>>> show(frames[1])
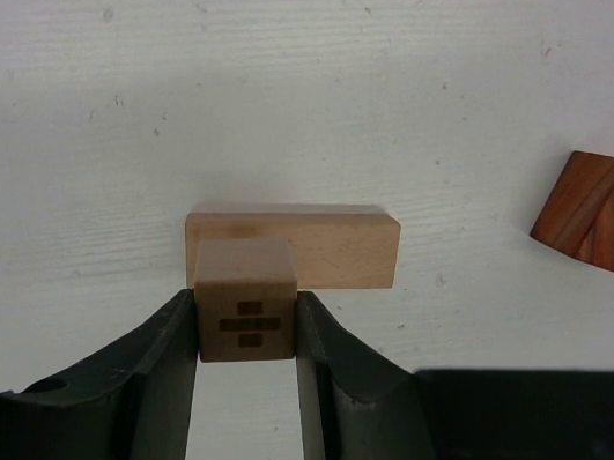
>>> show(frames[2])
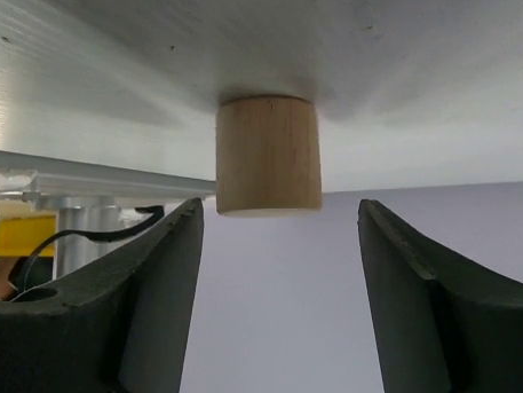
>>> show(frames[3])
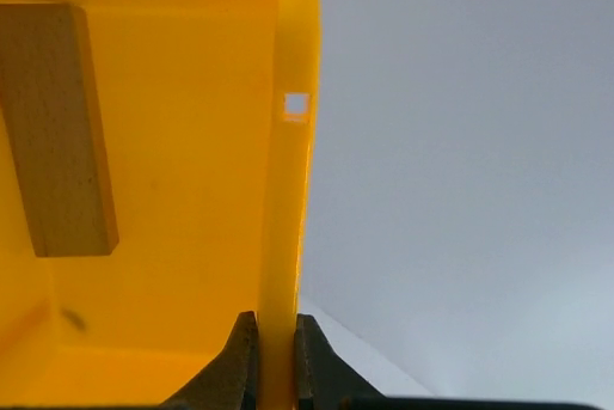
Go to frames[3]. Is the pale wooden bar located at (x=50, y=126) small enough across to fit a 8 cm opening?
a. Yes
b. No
a
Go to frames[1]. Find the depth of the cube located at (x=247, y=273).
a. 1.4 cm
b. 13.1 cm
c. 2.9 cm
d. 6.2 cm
b
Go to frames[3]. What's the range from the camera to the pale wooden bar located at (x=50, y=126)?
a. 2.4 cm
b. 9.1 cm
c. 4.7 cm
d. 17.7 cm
d
